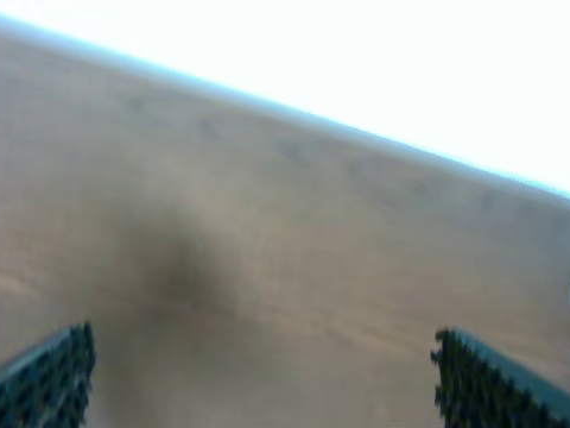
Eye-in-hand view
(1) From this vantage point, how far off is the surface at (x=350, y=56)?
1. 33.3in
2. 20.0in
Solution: 2. 20.0in
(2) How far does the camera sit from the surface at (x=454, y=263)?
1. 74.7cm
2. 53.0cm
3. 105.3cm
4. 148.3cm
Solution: 2. 53.0cm
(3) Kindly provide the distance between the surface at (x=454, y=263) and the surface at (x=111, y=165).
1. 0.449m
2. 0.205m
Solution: 1. 0.449m
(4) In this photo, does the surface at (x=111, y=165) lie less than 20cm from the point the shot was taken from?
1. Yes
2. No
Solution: 2. No
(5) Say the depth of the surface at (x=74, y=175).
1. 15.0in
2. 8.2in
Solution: 1. 15.0in
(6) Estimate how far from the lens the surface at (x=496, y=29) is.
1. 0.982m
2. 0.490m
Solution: 2. 0.490m
